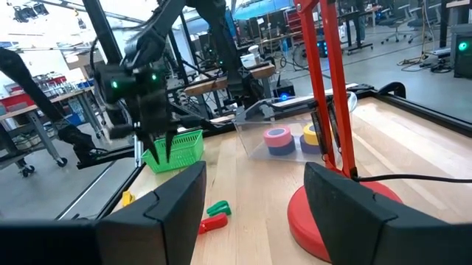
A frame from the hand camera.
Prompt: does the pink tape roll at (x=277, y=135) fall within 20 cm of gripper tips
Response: no

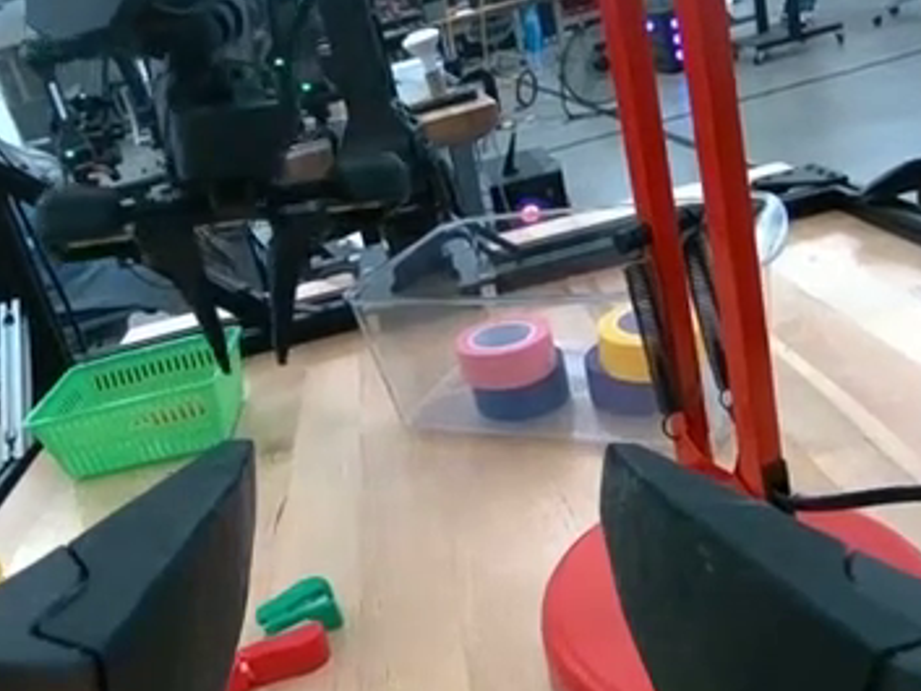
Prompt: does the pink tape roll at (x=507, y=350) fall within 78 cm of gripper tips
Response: yes

